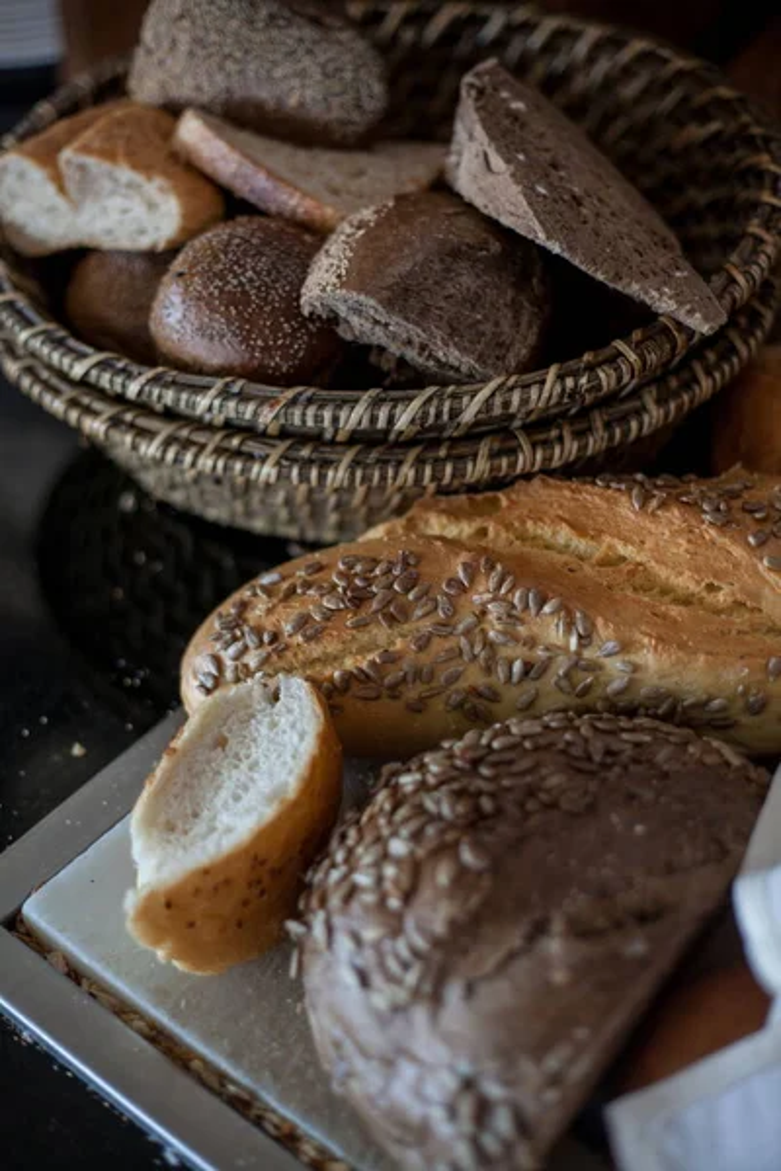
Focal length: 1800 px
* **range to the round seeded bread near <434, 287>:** 67.8 cm
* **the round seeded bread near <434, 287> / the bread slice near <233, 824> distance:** 22.4 cm
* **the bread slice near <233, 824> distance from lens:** 57.8 cm
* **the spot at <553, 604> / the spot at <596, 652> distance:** 2.3 cm
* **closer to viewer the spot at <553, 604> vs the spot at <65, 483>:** the spot at <553, 604>
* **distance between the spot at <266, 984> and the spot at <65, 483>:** 32.6 cm
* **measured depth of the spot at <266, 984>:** 60.0 cm
